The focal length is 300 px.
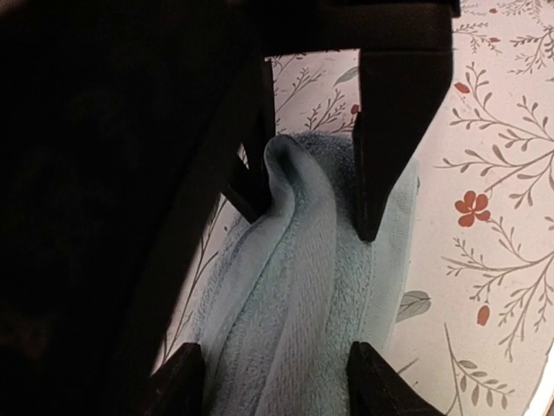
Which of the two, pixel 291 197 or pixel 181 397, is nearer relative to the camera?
pixel 181 397

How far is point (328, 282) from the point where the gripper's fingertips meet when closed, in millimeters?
31

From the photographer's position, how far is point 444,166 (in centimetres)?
13.2

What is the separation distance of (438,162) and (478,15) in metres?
0.15

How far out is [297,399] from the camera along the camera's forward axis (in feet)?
0.25

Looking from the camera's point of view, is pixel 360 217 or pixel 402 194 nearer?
pixel 360 217

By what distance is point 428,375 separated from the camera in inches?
3.80

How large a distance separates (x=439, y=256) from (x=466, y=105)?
0.09m

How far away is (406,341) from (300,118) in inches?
5.78

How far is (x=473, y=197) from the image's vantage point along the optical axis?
0.389 feet

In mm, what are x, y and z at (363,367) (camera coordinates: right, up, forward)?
(26, -48, 75)

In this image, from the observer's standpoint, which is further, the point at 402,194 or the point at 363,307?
the point at 402,194

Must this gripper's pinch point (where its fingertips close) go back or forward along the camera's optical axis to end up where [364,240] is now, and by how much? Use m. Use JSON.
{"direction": "forward", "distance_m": 0.018}

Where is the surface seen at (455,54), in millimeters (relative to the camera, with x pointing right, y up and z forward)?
(122, 101, 155)

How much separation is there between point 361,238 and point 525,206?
0.09m

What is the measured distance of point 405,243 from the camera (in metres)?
0.12

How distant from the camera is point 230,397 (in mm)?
80

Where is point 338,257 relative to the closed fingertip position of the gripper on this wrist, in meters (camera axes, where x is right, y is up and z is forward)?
(0.023, 0.033, 0.009)

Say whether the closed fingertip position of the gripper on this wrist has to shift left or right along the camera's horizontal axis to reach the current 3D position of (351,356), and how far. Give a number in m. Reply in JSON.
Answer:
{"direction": "right", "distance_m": 0.025}

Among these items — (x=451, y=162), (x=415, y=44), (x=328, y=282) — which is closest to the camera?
(x=415, y=44)

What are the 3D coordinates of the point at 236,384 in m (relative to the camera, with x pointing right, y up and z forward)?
(-0.012, -0.057, 0.081)

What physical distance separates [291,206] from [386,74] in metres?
0.06

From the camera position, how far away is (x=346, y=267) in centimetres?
10.3

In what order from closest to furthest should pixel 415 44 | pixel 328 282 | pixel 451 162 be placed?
pixel 415 44 → pixel 328 282 → pixel 451 162

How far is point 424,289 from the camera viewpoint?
0.11 metres

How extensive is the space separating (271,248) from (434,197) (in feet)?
0.28

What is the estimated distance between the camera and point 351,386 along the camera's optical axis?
83 mm
